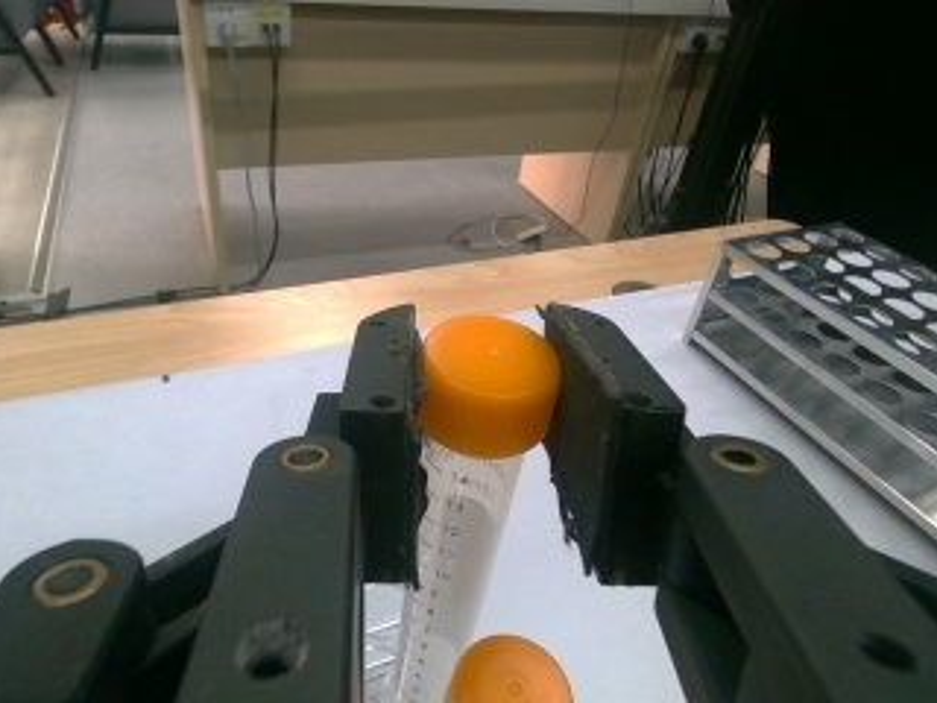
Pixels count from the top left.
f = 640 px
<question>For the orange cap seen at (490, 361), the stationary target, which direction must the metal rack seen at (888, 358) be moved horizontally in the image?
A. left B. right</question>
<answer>A. left</answer>
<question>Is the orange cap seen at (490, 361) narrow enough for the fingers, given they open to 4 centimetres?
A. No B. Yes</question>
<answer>B. Yes</answer>
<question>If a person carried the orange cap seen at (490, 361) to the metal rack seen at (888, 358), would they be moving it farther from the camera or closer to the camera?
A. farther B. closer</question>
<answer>A. farther</answer>
